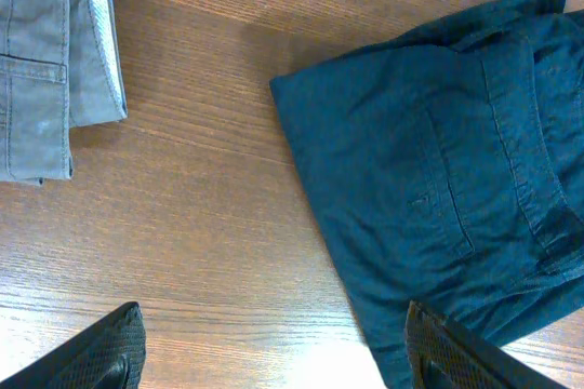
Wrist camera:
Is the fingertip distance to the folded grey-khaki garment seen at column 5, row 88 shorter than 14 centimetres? No
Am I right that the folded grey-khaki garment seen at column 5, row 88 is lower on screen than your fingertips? No
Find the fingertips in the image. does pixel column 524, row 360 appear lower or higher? Lower
